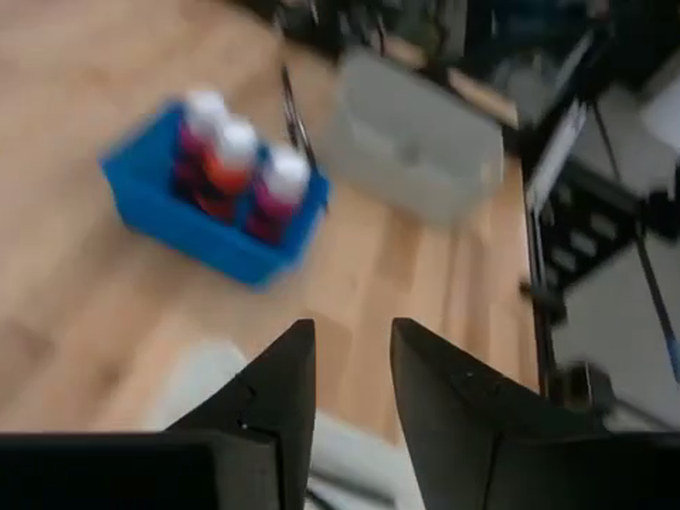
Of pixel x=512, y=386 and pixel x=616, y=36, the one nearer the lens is pixel x=512, y=386.
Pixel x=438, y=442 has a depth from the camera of 7.8 cm.
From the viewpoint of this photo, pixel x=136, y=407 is 27.2 cm away.
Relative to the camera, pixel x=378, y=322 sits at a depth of 39.9 cm.
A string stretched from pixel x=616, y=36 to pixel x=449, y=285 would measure 40.0 cm.
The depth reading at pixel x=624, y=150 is 357.2 cm.
